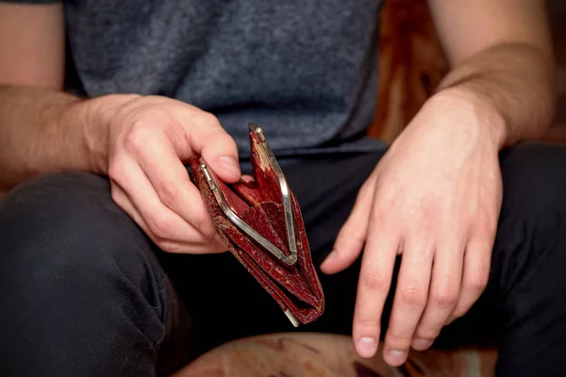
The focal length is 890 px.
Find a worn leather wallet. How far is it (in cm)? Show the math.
Position in the image: (264, 231)
Endpoints: (202, 159), (311, 319)
Size in the image = √((311 - 202)² + (319 - 159)²) = 194 px
True size ≈ 10.0 cm
Depth = focal length × true size / size in the image = 890 × 10.0 / 194 = 45.9 cm
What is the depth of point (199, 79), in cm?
64.2
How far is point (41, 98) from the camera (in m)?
0.62
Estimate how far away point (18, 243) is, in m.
0.47
